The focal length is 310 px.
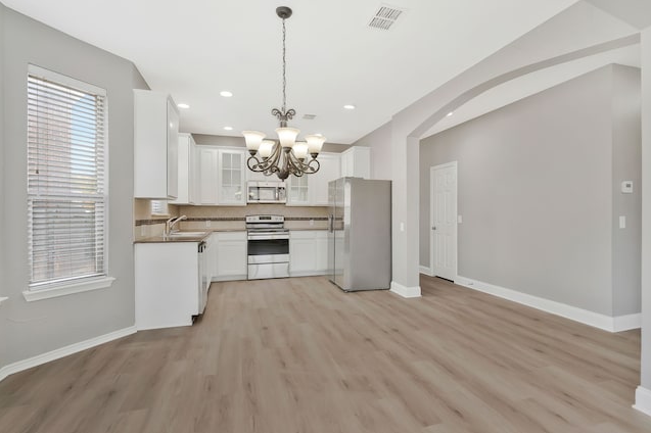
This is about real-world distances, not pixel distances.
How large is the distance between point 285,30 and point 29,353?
3.32 metres

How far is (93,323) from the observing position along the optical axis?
2.84m

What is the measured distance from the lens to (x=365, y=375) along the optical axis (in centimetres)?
231

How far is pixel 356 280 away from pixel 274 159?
2.64 meters

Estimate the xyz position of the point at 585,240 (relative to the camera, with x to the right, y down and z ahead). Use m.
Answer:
(2.87, 0.27, 3.41)

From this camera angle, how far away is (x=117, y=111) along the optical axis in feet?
9.90

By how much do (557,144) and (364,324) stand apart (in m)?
3.14

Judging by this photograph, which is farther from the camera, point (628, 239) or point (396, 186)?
point (396, 186)

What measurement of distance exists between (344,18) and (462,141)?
3533mm

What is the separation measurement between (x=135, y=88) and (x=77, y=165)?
1031mm

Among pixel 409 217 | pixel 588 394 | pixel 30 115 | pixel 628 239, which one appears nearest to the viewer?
pixel 588 394

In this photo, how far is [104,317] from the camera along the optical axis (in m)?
2.93

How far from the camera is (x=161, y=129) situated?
3.26 metres

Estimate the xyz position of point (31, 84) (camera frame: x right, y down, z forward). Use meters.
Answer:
(-2.34, -1.05, 2.44)

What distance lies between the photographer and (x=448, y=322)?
3434 millimetres

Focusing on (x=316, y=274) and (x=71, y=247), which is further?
(x=316, y=274)

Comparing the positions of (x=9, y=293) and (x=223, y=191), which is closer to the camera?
(x=9, y=293)

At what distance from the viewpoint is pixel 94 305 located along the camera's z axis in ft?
9.34

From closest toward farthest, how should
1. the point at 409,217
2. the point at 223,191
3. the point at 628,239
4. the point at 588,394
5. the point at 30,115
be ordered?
the point at 588,394 < the point at 30,115 < the point at 628,239 < the point at 409,217 < the point at 223,191

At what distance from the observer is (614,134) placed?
3.20m

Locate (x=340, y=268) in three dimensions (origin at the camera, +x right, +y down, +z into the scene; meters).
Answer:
(0.25, 0.86, 5.11)

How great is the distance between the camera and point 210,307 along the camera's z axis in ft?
13.2

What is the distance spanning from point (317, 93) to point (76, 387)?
3.65 meters
